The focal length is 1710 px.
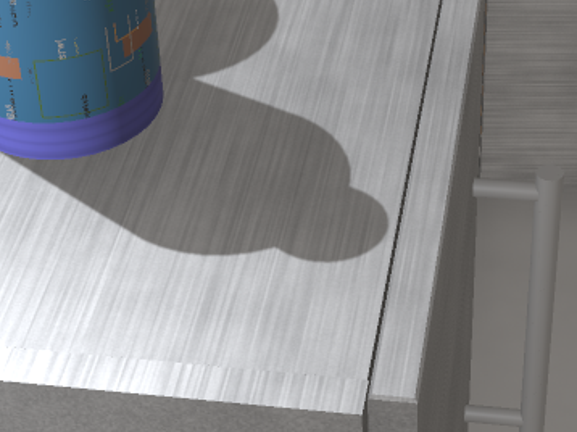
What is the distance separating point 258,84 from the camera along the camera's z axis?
60.0 cm

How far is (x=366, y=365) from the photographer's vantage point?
487 millimetres

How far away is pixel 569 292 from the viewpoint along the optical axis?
0.97 metres

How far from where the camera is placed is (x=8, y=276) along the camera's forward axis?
1.718 feet

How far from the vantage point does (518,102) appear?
995 mm

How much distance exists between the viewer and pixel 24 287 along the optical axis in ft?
1.70

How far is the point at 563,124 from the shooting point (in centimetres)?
100.4

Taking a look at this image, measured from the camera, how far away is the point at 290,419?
477mm
